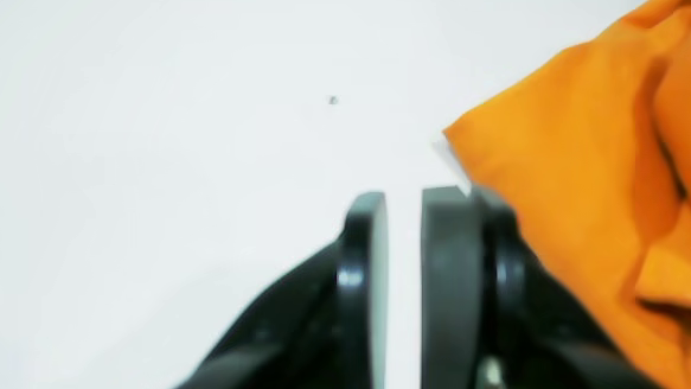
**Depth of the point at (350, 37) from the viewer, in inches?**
9.5 in

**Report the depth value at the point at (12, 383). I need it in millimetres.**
161 mm

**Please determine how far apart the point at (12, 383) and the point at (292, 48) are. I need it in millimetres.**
133 mm

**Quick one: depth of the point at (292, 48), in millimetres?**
230 mm

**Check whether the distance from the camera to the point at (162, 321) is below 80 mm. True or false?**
false

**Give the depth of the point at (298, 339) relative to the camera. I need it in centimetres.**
8.6 cm

